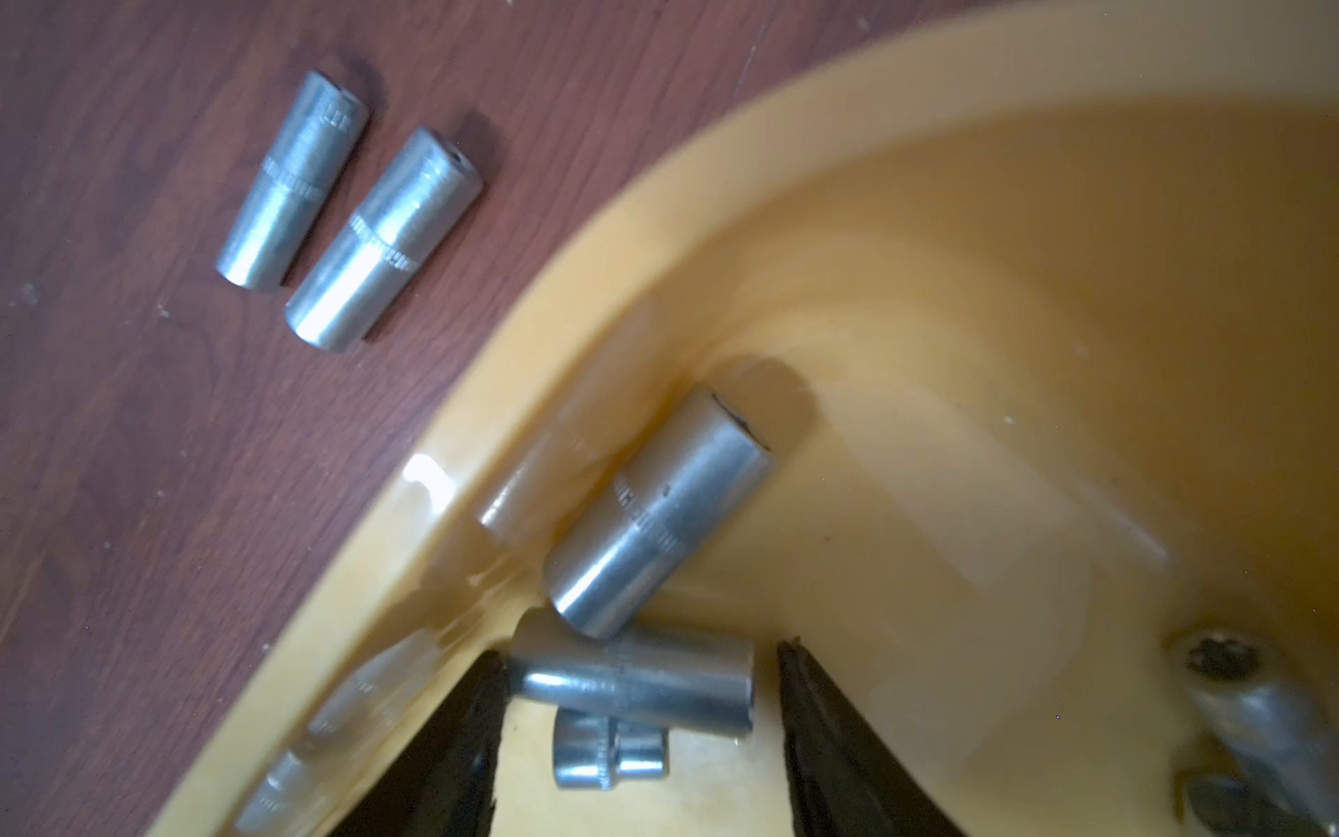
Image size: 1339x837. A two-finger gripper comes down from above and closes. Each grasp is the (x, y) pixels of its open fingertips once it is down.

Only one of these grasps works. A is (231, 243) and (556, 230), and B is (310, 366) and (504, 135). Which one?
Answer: B

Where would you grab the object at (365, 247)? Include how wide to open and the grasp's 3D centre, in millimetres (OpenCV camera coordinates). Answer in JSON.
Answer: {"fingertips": [[308, 350], [490, 133]], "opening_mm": 61, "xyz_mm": [-55, -32, 99]}

